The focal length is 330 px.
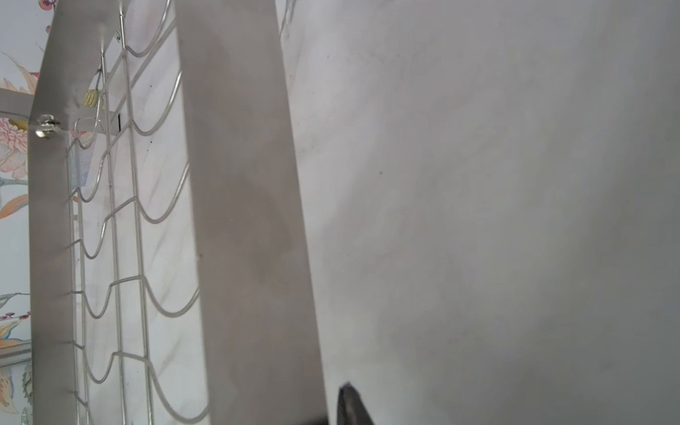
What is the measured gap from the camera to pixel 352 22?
0.12 meters

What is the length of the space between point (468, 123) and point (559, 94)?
20 millimetres

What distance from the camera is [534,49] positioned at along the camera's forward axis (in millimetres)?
89

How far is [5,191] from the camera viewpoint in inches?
14.98

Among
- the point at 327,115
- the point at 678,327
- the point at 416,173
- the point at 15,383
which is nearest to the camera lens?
the point at 678,327

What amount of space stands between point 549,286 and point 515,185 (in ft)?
0.08

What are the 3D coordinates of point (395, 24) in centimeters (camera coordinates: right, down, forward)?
(1.7, -5.7, 11.1)

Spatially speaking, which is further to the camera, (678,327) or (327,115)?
(327,115)

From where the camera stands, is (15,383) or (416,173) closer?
(416,173)

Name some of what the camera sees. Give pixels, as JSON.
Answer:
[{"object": "rack", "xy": [242, 193]}]

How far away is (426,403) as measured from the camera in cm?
10.6

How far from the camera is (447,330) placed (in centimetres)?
10.2

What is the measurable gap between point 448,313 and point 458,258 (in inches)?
0.61

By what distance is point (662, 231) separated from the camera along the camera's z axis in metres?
0.08

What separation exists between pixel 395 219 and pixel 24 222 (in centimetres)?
58.1

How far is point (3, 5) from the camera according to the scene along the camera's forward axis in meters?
0.27

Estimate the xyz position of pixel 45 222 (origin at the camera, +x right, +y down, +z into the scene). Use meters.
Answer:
(-0.234, 0.007, 0.229)

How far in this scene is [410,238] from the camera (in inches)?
4.25
